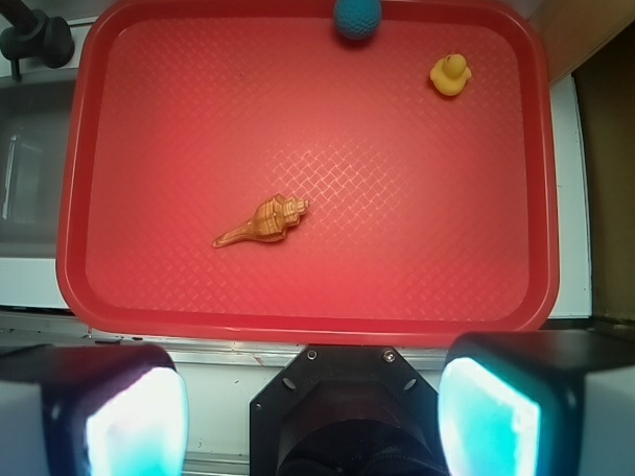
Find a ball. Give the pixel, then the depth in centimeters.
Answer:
(356, 15), 28.8 cm
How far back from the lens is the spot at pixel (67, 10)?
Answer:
Roughly 31.6 cm
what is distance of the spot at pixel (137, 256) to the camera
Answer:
Roughly 29.1 cm
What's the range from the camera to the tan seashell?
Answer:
Roughly 26.9 cm
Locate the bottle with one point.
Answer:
Not found
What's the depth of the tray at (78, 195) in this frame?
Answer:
Roughly 28.9 cm
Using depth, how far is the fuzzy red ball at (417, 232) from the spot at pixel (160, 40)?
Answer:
No fuzzy red ball in view
